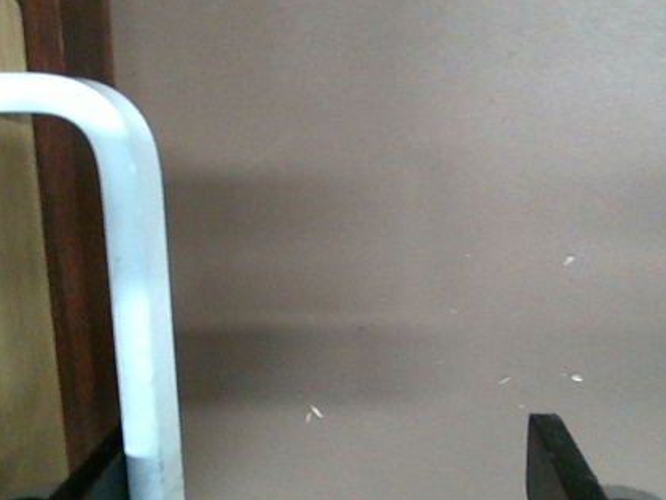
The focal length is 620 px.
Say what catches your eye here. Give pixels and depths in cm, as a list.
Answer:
- white handle [142,355]: 13.0 cm

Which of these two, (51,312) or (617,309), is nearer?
(51,312)

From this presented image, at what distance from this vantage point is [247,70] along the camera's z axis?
0.26m

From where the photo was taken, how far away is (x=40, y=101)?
4.97 inches

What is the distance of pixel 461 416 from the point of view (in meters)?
0.28

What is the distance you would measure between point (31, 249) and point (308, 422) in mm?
176

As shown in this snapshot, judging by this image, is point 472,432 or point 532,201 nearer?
point 532,201

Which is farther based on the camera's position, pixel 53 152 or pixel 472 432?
pixel 472 432

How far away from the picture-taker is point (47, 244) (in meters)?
0.16

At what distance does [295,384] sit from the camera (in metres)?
0.29

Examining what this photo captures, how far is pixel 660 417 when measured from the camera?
26.9cm

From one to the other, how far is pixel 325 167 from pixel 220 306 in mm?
80

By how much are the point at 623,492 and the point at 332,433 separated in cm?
13.8

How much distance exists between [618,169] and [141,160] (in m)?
0.20

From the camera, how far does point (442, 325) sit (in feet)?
0.90

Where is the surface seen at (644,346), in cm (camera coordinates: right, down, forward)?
(13.7, 4.3, 26.3)

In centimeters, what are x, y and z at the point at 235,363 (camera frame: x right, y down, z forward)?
(-4.5, 5.2, 29.3)

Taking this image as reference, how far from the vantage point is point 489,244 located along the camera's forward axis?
263 millimetres
